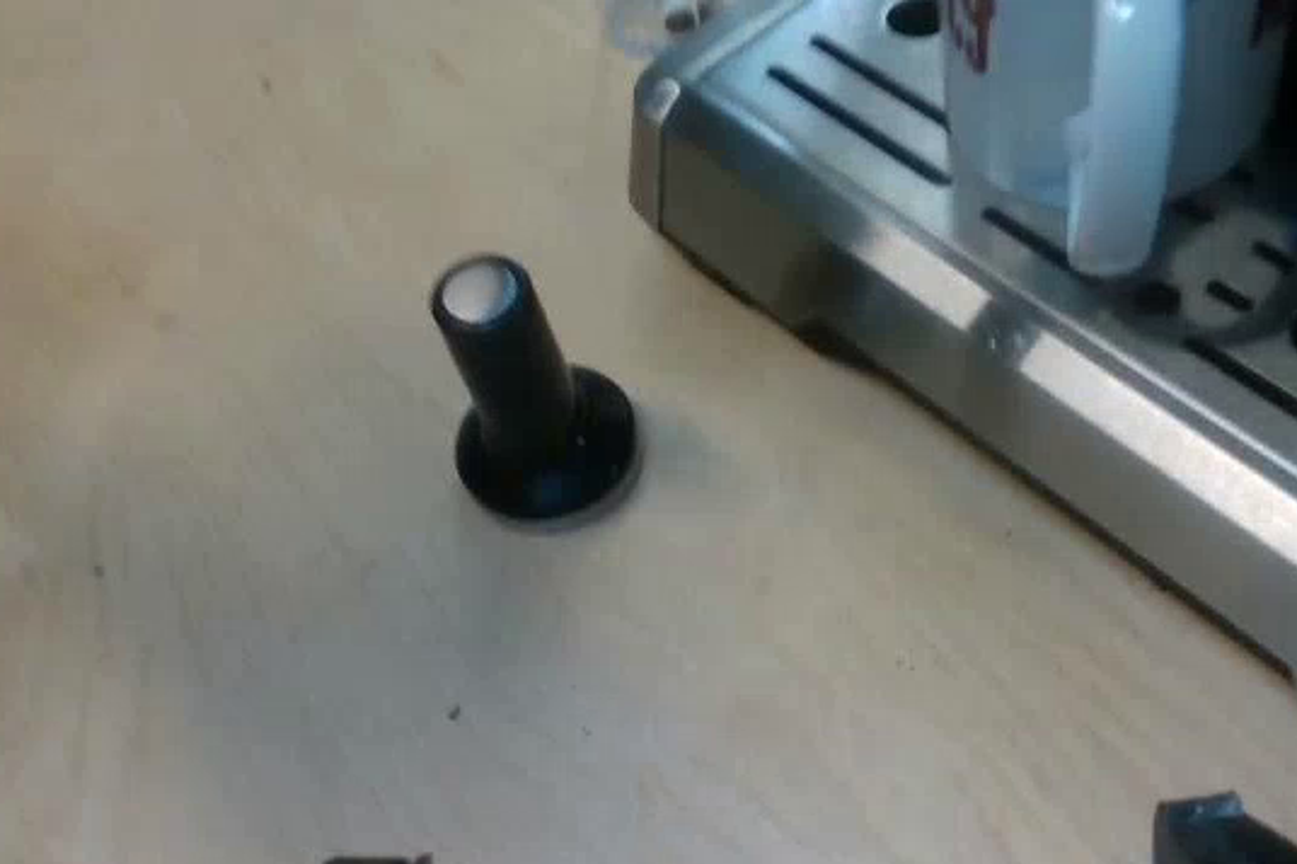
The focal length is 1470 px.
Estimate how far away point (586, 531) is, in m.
0.394
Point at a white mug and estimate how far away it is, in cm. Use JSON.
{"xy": [1097, 110], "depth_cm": 28.5}
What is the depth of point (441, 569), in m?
0.393
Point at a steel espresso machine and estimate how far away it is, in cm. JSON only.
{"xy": [1269, 400], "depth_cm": 32.9}
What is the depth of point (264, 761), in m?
0.368
